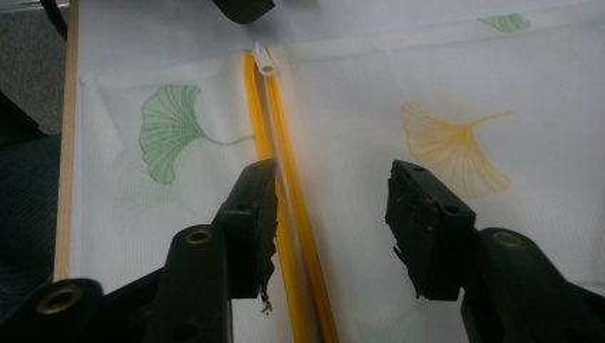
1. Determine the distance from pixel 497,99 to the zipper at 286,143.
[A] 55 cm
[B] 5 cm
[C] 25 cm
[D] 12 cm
D
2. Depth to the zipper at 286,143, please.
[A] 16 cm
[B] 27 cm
A
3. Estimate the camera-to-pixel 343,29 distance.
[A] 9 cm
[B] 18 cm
B
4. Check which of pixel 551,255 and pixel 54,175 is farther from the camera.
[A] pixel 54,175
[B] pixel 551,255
A
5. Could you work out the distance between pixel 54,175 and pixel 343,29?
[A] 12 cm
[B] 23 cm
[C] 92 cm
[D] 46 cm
B
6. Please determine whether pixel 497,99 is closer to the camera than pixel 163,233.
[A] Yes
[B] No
B
